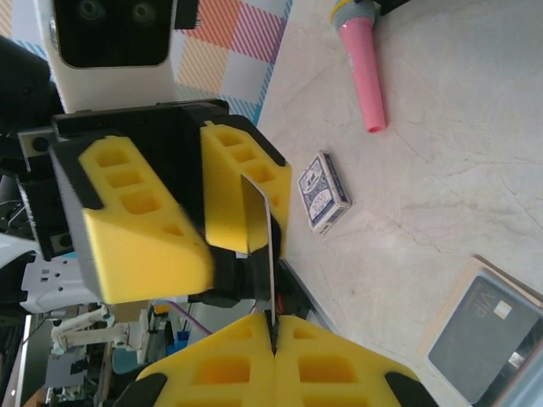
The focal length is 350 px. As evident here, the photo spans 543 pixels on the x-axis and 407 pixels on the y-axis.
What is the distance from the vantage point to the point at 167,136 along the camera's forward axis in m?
0.16

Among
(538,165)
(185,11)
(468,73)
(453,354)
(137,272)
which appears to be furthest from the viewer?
(468,73)

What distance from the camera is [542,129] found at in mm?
244

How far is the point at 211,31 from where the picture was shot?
65.1cm

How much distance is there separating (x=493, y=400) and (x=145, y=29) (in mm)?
313

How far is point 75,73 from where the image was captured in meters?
0.13

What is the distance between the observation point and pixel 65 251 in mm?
158

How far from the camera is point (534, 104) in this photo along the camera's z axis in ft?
0.82

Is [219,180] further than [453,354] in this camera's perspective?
No

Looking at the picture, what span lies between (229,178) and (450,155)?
9.76 inches

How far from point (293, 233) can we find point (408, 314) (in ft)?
0.76

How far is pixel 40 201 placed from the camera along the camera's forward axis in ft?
0.46

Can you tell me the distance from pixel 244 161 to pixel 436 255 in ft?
0.79

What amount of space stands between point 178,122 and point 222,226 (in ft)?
0.17

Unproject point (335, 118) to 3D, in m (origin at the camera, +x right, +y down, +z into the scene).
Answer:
(0.086, -0.114, 0.465)

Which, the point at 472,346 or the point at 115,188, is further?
the point at 472,346

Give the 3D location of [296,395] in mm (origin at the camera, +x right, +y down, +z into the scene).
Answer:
(4, 32, 57)

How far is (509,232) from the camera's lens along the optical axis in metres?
0.26

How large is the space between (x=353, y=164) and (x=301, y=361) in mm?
373

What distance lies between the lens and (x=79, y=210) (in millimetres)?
98

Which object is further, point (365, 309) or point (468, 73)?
point (365, 309)

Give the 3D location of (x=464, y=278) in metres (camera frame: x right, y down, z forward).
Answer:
(0.157, 0.061, 0.279)

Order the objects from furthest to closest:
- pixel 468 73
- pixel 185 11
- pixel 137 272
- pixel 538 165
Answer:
pixel 468 73 → pixel 538 165 → pixel 185 11 → pixel 137 272
